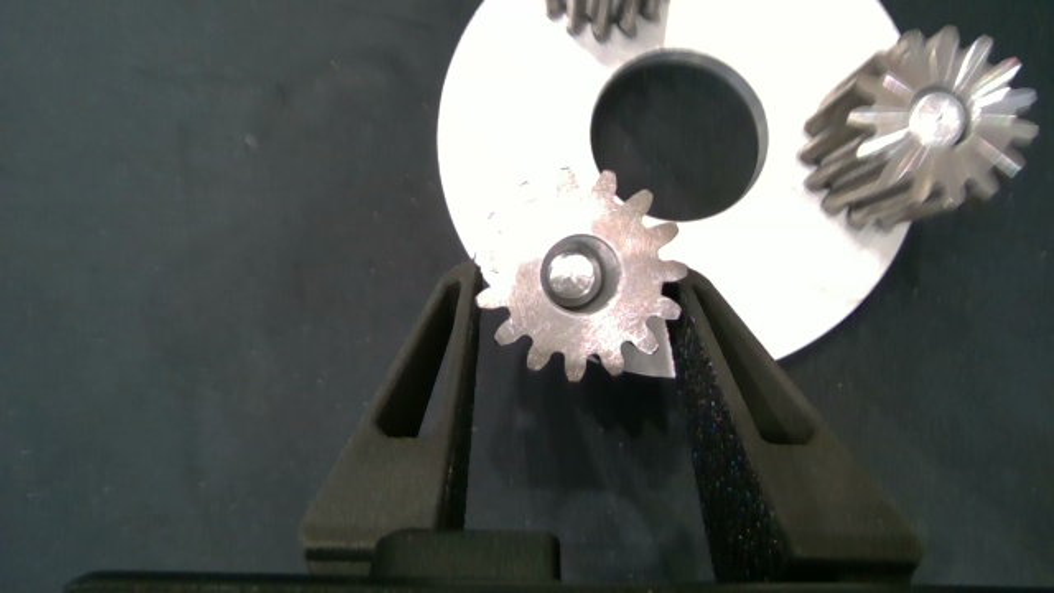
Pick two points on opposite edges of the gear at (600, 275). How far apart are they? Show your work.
Physical size ≈ 4.0 cm
Edge pixels: (485, 275), (685, 275)
Size in pixels = 685 - 485 = 200 px
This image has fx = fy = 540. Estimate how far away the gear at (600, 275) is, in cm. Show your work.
Distance from the camera = focal length * physical size / size in pixels = 540 * 4.0 / 200 = 10.8 cm
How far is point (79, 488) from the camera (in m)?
0.162
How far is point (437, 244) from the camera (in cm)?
16.5
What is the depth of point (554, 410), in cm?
16.1
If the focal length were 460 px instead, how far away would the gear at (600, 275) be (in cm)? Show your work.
Distance from the camera = focal length * physical size / size in pixels = 460 * 4.0 / 200 = 9.2 cm
